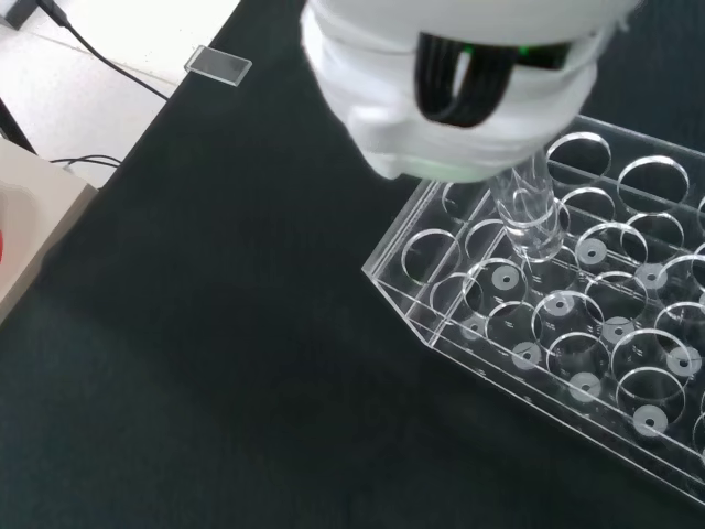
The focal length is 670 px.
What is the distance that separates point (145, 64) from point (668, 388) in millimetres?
1710

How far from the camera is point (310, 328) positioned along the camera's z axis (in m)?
0.305

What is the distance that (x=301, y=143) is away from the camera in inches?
13.99

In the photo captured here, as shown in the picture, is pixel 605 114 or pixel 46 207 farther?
pixel 46 207

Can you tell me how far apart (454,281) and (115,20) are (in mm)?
1862

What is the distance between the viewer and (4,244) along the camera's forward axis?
416 mm

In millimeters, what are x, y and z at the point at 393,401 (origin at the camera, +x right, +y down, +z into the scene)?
(16, 56, 275)

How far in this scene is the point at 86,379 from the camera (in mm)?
340

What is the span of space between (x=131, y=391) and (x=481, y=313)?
0.173m

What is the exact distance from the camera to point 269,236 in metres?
0.336

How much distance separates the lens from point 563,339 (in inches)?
10.11

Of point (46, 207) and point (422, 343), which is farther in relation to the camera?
point (46, 207)

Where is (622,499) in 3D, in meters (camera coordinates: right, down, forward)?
(0.090, 0.079, 0.230)

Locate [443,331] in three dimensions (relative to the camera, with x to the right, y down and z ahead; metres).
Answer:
(0.036, 0.027, 0.276)

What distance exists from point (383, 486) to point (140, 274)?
17.6cm

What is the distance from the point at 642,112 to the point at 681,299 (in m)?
0.088

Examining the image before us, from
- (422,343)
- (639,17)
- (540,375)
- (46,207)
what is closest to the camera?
(540,375)

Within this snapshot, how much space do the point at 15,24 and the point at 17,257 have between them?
6.491ft

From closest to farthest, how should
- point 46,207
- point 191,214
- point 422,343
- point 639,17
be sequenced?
point 422,343
point 639,17
point 191,214
point 46,207

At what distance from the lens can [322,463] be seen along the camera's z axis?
27.5cm

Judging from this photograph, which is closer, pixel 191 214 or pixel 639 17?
pixel 639 17

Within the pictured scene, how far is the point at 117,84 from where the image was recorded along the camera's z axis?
174.4 centimetres

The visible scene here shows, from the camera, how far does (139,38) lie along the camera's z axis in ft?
5.831
